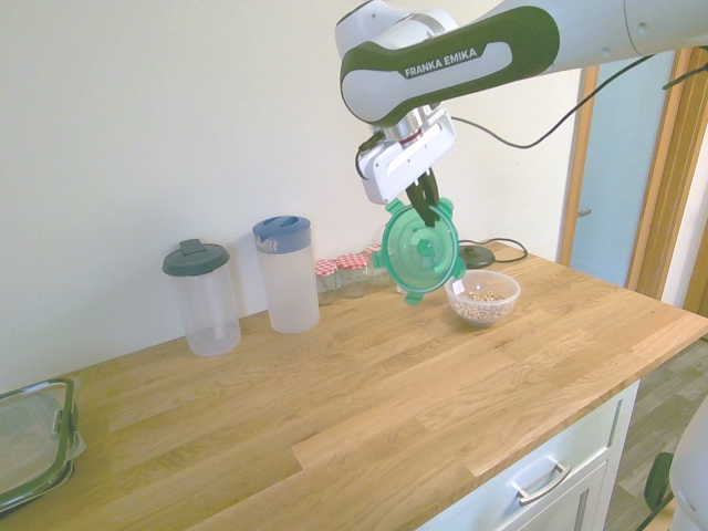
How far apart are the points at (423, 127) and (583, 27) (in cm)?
33.0
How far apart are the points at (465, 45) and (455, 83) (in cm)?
3.8
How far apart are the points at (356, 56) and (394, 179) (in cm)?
21.5
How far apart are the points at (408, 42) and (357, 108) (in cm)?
9.3
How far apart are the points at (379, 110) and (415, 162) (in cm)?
19.8
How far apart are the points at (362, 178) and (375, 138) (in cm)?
6.2
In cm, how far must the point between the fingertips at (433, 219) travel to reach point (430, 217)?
2.1
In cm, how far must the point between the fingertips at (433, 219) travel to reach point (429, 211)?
2.9
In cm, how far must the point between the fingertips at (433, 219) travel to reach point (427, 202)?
4.4
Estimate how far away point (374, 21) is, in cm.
56.9
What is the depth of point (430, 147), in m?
0.713
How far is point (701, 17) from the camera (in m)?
0.329
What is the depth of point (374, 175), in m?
0.651
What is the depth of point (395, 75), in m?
0.476
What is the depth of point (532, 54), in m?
0.391
